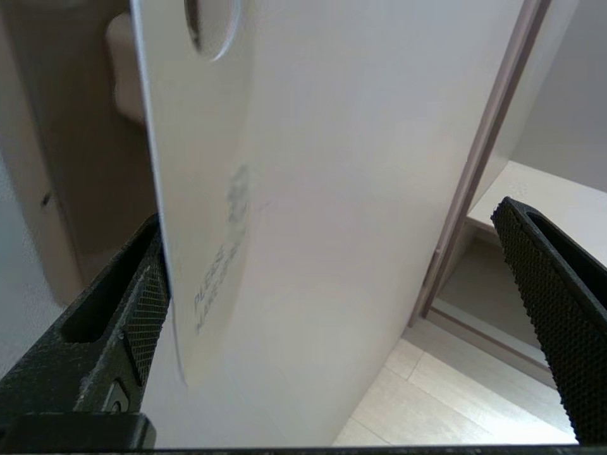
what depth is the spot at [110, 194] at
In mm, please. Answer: 161 mm
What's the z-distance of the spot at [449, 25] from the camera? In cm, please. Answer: 47.8 cm
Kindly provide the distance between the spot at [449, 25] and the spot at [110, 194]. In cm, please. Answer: 45.8 cm
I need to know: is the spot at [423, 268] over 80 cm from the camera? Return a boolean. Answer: true
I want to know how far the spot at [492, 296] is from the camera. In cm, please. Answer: 138.6 cm
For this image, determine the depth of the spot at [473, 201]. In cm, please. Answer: 108.3 cm
